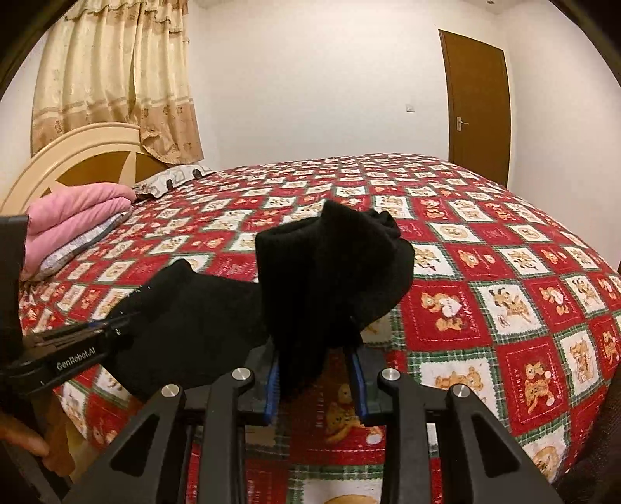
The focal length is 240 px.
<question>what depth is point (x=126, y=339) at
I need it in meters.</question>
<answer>0.146 meters</answer>
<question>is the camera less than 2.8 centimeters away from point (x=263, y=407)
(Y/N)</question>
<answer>N</answer>
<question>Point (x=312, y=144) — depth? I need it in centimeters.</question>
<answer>212.2 centimeters</answer>
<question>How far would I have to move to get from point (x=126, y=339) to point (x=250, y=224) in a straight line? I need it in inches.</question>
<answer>15.0 inches</answer>
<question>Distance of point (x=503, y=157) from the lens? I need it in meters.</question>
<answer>1.887 meters</answer>
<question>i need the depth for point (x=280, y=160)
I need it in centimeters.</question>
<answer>221.8 centimeters</answer>
